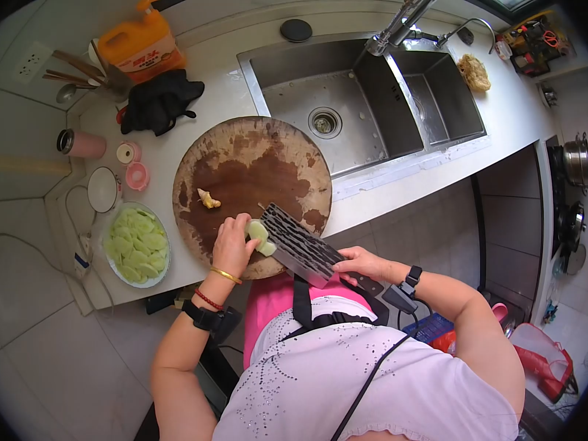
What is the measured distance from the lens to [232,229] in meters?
0.39

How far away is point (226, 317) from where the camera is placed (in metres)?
0.35

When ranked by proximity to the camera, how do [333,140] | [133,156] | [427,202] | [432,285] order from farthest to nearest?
[427,202] > [333,140] > [133,156] > [432,285]

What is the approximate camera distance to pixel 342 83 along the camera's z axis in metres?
0.66

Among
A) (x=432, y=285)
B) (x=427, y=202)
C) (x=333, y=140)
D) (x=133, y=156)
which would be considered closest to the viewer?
(x=432, y=285)

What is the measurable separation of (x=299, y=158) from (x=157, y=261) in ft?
1.28

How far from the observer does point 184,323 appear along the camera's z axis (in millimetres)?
304

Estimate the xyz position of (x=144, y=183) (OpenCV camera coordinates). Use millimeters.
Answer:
(-345, -84, 437)

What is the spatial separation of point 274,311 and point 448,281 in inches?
13.63

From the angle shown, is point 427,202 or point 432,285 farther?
point 427,202

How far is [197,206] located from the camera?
438 mm

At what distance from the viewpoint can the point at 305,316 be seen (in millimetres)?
334

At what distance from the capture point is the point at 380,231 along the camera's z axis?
1.34 metres

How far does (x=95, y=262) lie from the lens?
1.415 feet

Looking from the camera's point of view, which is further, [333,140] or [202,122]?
[333,140]

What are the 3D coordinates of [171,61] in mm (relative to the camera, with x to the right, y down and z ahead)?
(-275, -364, 364)

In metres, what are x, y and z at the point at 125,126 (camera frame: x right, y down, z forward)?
(-0.421, -0.235, 0.414)

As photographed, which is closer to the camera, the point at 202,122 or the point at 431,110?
the point at 202,122

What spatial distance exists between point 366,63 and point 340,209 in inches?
19.82

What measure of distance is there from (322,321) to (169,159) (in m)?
0.47

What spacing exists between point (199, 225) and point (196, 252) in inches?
2.35

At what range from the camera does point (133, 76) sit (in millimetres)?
355

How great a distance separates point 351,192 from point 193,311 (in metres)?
0.41
